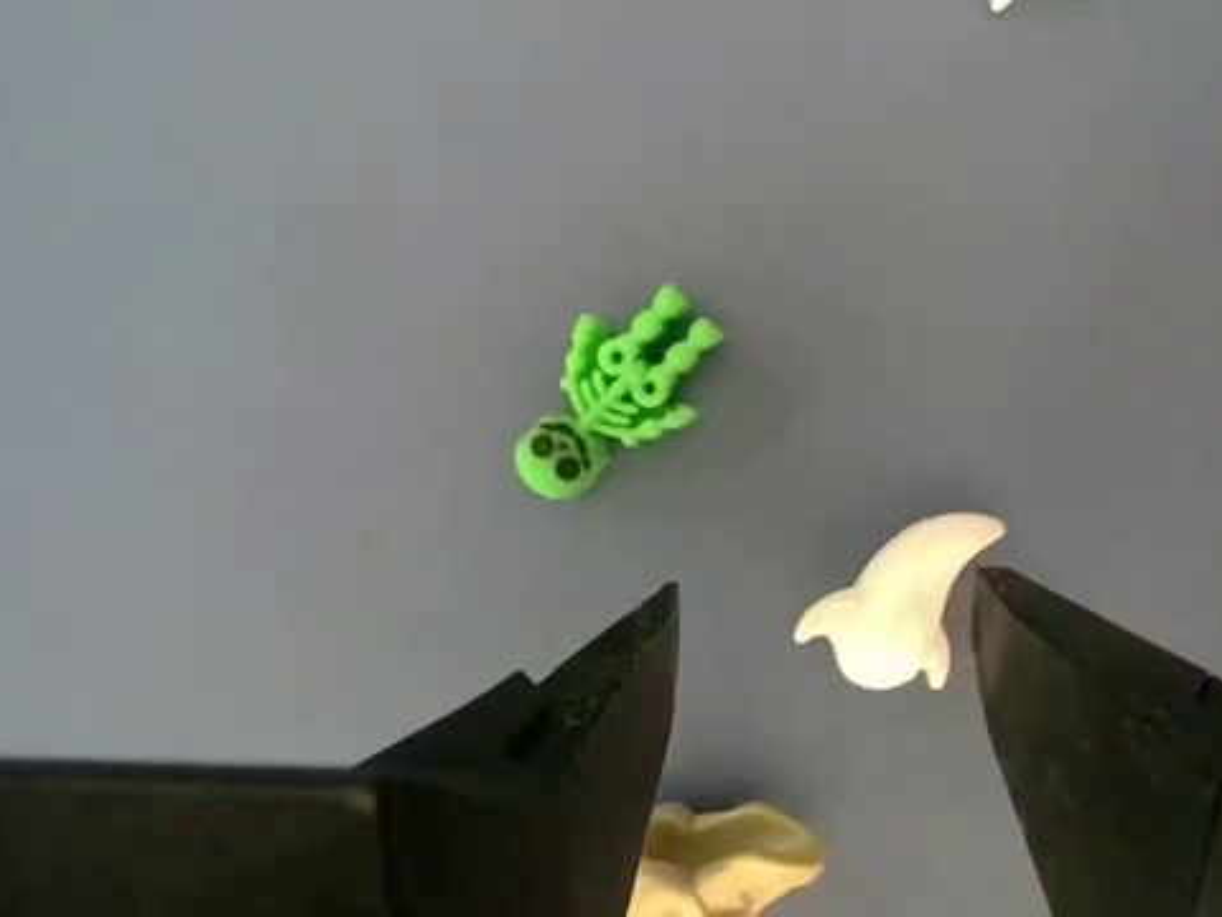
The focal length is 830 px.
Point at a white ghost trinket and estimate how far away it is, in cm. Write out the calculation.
Location: (879, 620)
Opposite edges: (858, 686), (924, 520)
Span in pixels = √((924 - 858)² + (686 - 520)²) = 179 px
Actual span ≈ 2.6 cm
Depth = focal length × actual span / span in pixels = 830 × 2.6 / 179 = 12.1 cm
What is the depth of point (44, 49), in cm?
12.0
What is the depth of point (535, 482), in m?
0.115
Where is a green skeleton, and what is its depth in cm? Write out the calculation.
Location: (625, 368)
Opposite edges: (514, 449), (710, 321)
Span in pixels = √((710 - 514)² + (449 - 321)²) = 234 px
Actual span ≈ 3.3 cm
Depth = focal length × actual span / span in pixels = 830 × 3.3 / 234 = 11.7 cm
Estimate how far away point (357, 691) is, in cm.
13.3
